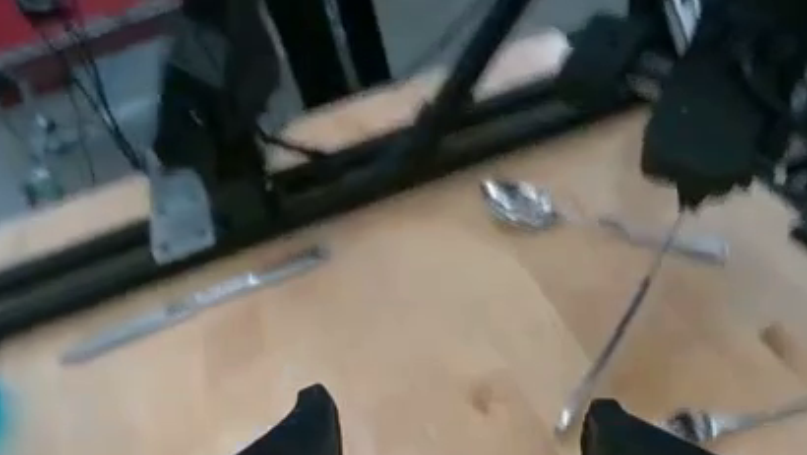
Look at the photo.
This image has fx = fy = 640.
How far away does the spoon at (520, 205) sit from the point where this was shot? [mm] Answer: 485
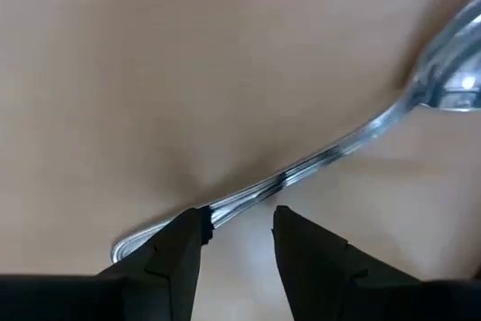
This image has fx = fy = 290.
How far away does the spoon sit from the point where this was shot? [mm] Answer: 86
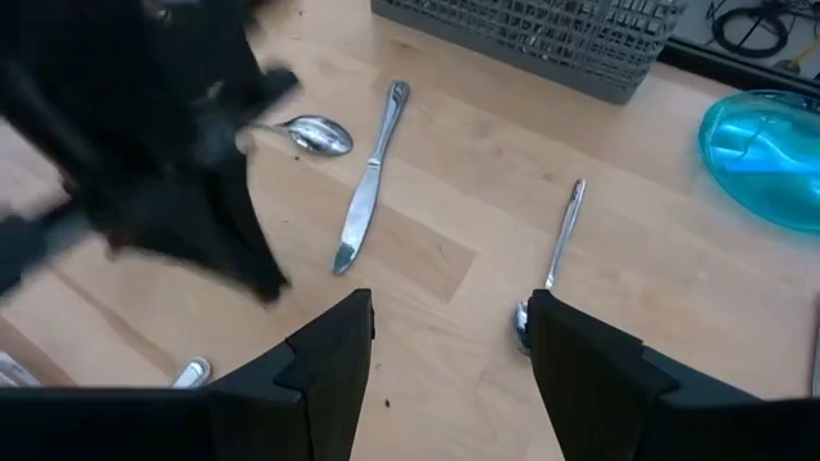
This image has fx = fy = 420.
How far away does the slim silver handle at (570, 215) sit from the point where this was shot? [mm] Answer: 342
